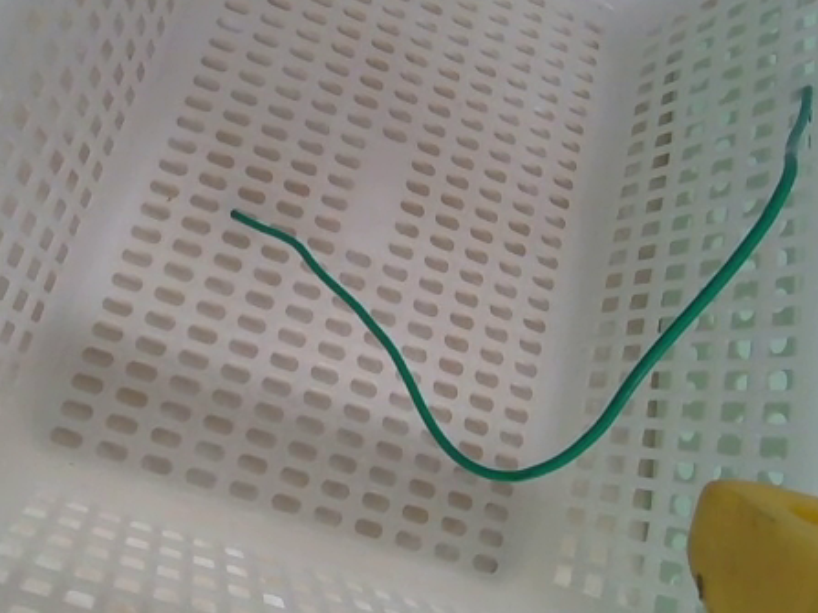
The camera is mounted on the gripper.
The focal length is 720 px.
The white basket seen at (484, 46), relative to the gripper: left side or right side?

right

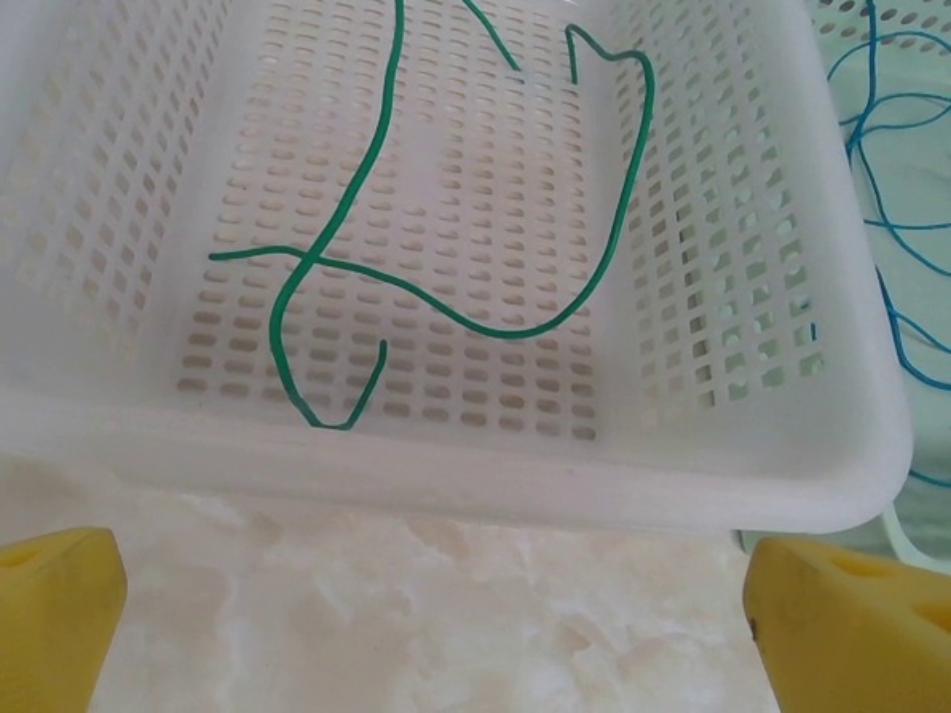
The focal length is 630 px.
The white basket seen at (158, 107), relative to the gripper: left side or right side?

left

